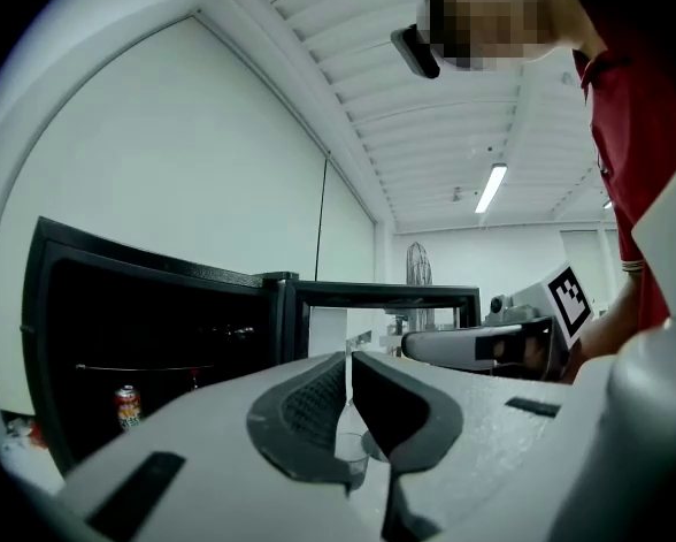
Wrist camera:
distance from camera to pixel (424, 177)? Tell me briefly.
It's roughly 2.39 m from the lens.

Which of these is closer to the viewer: pixel (244, 249) or pixel (412, 124)? Tell me briefly.
Pixel (244, 249), it seems.

Which is closest to the camera between pixel (398, 266) and pixel (438, 131)? Tell me briefly.
Pixel (438, 131), it seems.

What's farther from the viewpoint: pixel (222, 181) or pixel (383, 178)? Tell me briefly.
Pixel (383, 178).

